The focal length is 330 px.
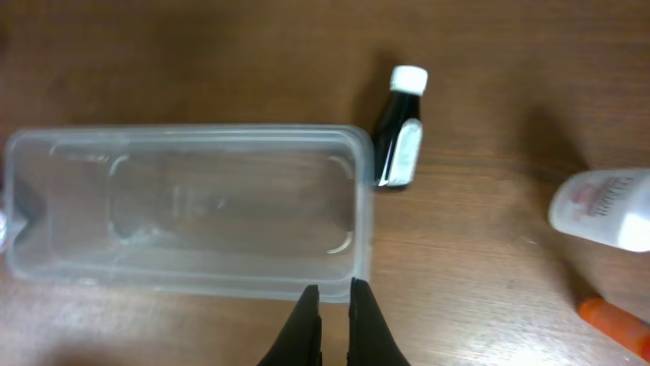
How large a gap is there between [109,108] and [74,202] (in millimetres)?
122

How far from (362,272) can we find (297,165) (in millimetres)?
132

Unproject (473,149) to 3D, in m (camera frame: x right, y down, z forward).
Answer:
(0.150, -0.031, 0.325)

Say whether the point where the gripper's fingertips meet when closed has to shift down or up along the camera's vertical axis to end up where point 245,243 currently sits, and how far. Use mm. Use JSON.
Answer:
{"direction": "down", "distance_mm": 33}

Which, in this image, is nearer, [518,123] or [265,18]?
[518,123]

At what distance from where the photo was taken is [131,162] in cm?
38.0

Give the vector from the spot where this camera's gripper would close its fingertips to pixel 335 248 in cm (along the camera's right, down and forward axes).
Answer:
(1.5, 3.5, 25.2)

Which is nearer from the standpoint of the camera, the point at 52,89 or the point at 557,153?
the point at 557,153

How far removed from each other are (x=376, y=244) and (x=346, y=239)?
3.1 centimetres

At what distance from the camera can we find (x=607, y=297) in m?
0.309

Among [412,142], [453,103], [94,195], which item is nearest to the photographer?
[412,142]

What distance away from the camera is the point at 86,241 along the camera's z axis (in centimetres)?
39.1

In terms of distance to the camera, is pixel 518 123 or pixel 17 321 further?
pixel 17 321

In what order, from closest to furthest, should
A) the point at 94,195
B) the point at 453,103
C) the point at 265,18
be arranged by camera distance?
the point at 453,103, the point at 265,18, the point at 94,195

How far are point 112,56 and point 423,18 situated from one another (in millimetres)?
354

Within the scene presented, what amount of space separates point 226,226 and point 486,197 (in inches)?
10.73

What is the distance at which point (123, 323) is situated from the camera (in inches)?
15.17

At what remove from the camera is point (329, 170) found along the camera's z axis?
346mm

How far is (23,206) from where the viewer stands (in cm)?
40.4

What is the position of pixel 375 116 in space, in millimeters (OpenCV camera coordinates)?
(55, -67, 339)

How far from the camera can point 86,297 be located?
1.286 ft

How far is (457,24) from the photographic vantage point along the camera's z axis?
327mm

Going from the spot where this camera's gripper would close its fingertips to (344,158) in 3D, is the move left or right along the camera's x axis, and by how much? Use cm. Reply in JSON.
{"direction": "right", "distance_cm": 2.4}

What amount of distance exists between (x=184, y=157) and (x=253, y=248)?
0.423 ft

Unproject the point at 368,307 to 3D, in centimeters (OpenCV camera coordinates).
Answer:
(1.1, 2.9, 7.6)

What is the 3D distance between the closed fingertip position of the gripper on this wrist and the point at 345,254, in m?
0.255

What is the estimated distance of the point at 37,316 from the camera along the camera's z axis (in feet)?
1.320
